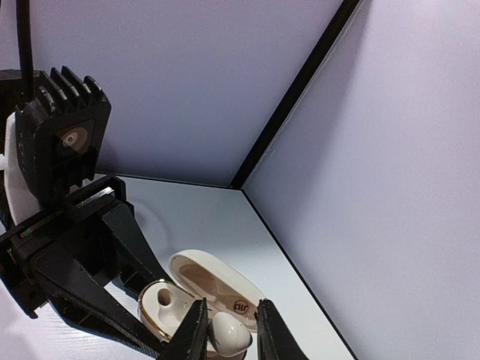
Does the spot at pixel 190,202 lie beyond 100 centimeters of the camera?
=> no
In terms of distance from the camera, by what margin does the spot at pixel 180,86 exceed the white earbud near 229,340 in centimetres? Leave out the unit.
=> 50.3
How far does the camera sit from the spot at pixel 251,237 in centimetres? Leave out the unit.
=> 66.5
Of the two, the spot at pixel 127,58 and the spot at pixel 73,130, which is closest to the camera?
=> spot at pixel 73,130
